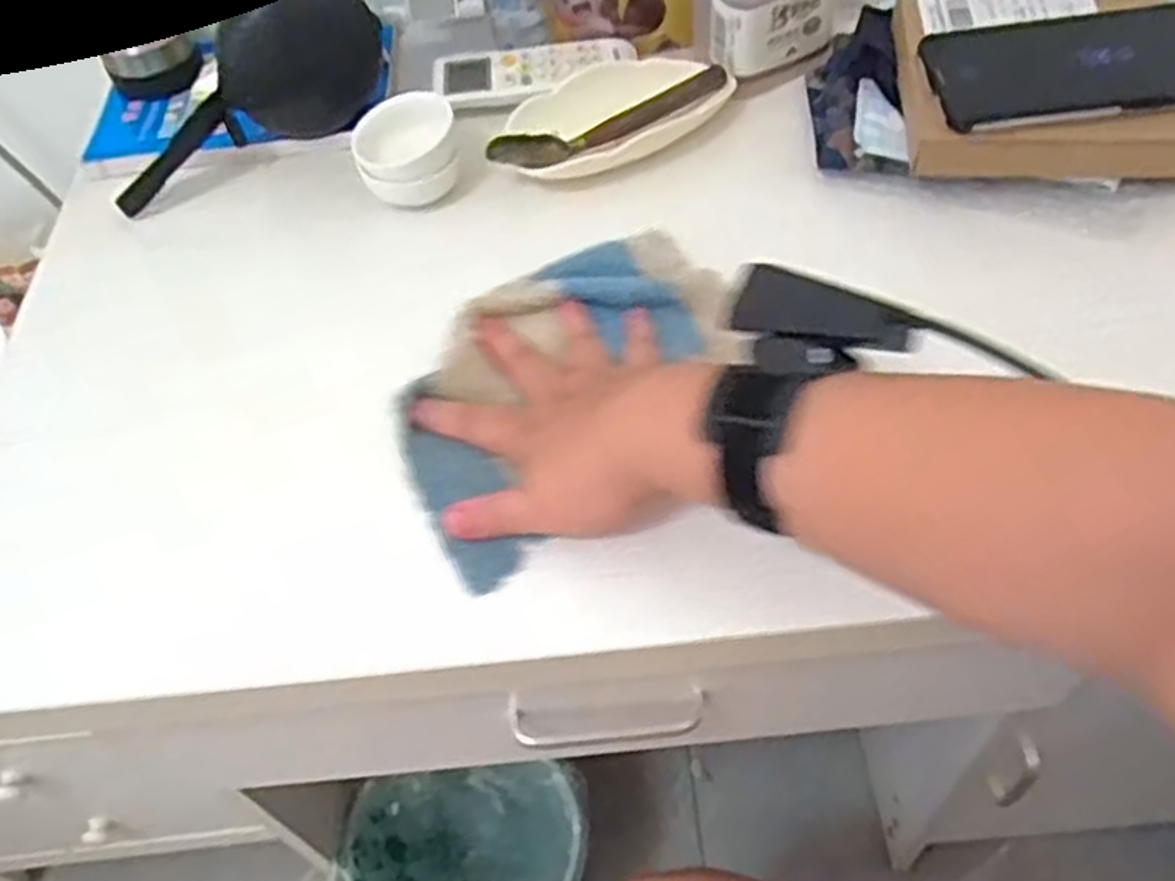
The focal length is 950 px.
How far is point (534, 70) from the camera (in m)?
0.603
